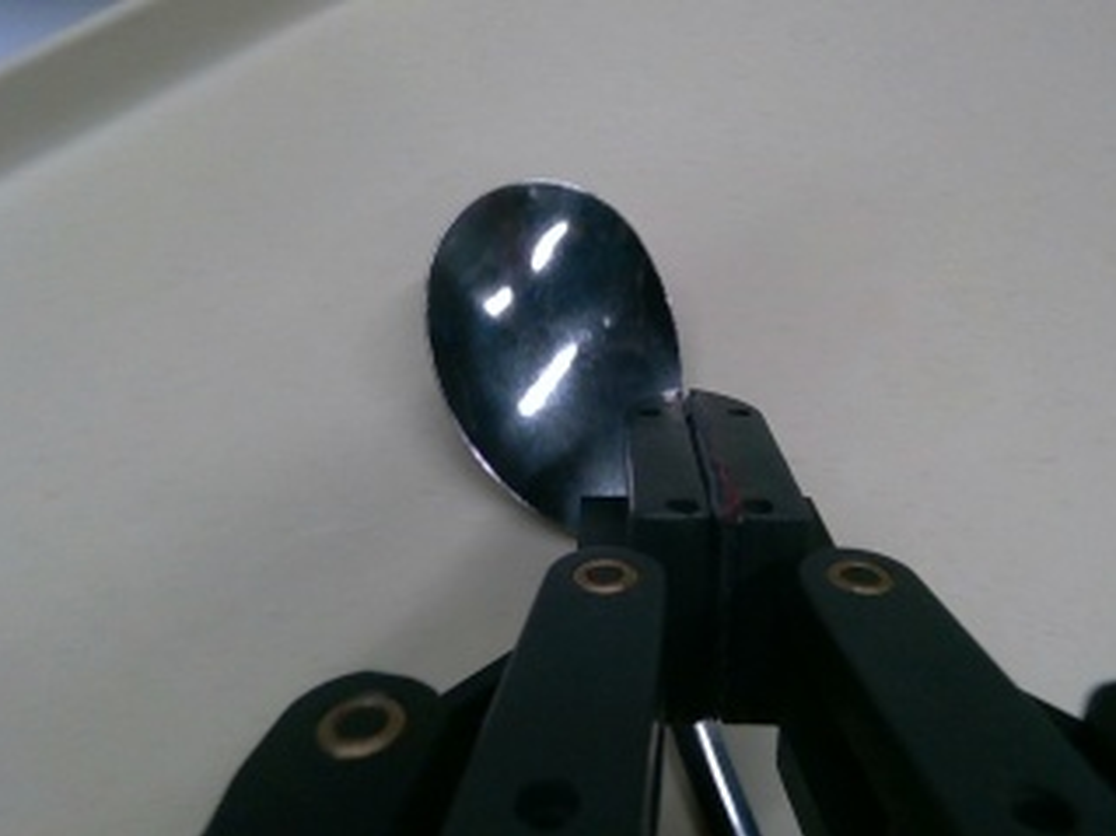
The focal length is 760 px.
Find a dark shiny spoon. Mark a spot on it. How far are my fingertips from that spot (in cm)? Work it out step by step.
Where the fingertips would meet: at (681, 463), depth: about 11.2 cm
Dark shiny spoon: at (554, 341), depth: about 9.6 cm
Ahead = object depth - fingertip depth = 9.6 - 11.2 = -1.6 cm
Right of the fingertips: about -1.8 cm
Down from the fingertips: about -1.6 cm
Total distance = sqrt(ahead^2 + right^2 + down^2) = sqrt((-1.6)^2 + (-1.8)^2 + (-1.6)^2) = 2.9 cm
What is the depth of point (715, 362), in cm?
12.4
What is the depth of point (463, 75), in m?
0.144
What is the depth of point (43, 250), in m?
0.124
